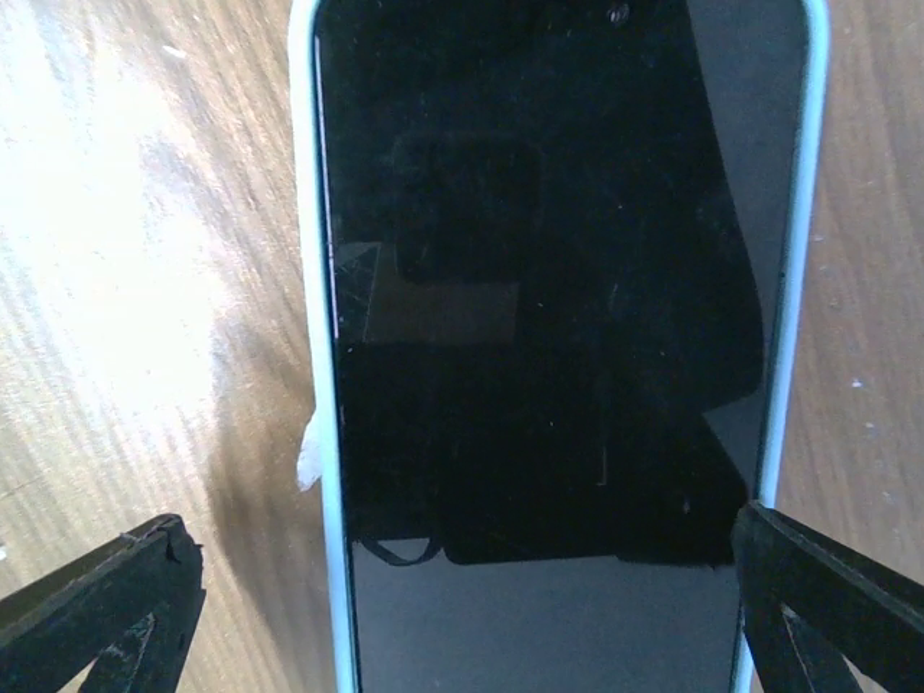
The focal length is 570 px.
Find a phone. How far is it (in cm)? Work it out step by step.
Pixel: (556, 191)
Edges: (312, 346), (793, 346)
Span in pixels = 793 - 312 = 481 px
Real span ≈ 7.5 cm
Distance from the camera = focal length × real span / span in pixels = 570 × 7.5 / 481 = 8.9 cm
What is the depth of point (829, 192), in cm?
9.6
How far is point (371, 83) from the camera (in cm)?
7.6
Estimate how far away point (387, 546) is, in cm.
9.3
